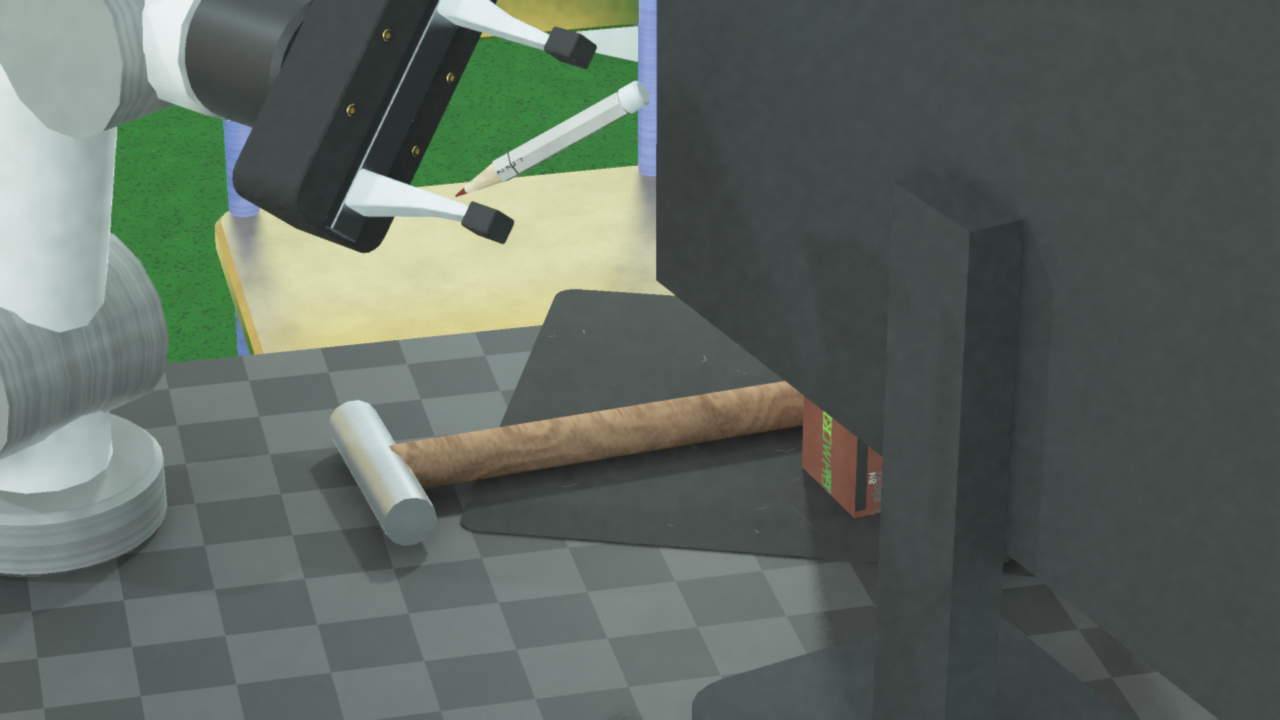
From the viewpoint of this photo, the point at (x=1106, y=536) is 1.23 meters away.
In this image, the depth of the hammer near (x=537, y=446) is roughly 1.62 meters.
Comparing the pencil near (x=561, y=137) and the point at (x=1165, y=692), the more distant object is the point at (x=1165, y=692).
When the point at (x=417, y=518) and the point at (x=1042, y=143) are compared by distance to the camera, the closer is the point at (x=1042, y=143).
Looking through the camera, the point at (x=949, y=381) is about 1.26 meters away.
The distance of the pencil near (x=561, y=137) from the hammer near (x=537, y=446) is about 0.40 meters.
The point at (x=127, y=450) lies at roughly 1.58 meters from the camera.
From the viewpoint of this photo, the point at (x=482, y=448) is 1.61 meters away.
